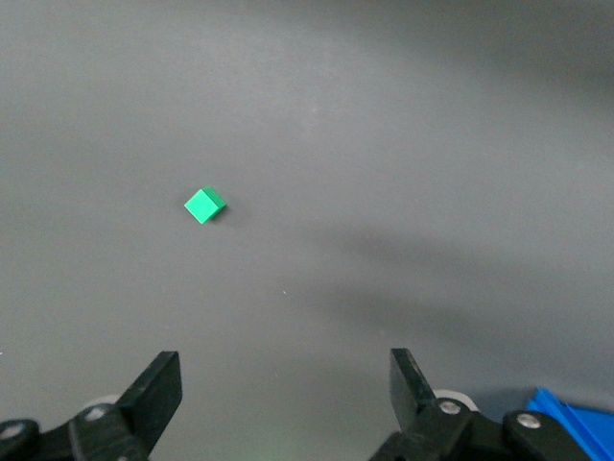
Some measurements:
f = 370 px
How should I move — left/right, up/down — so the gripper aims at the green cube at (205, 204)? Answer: 0.140 metres left; 0.073 metres up.
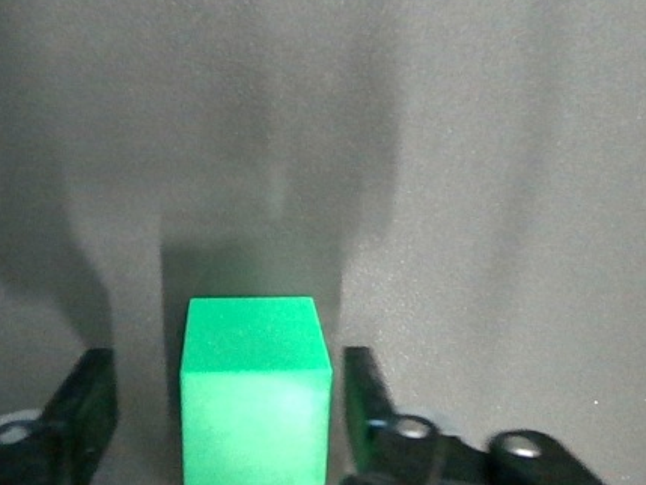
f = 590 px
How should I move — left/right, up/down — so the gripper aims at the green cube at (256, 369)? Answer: 0.008 metres right; 0.022 metres up.
